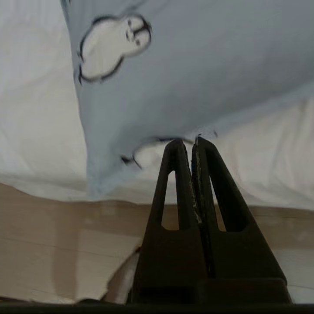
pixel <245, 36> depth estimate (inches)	9.8
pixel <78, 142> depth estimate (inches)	18.8
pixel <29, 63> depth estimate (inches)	22.1
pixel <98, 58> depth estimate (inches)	12.4
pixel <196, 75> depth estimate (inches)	10.8
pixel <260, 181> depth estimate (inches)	13.7
